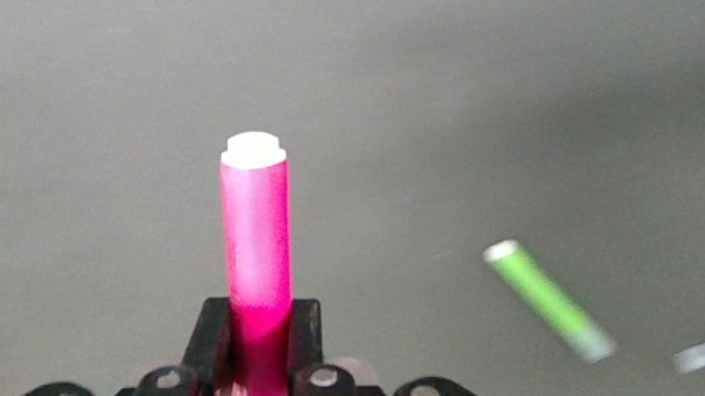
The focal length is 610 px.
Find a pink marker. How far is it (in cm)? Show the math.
Pixel: (256, 236)
Opposite edges: (233, 317), (291, 315)
Apparent size = sqrt((291 - 233)^2 + (317 - 315)^2) = 58 px
Actual size: about 1.4 cm
Depth = focal length * actual size / apparent size = 610 * 1.4 / 58 = 14.7 cm
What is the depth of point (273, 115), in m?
0.439
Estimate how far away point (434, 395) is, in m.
0.109
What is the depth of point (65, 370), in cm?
51.2
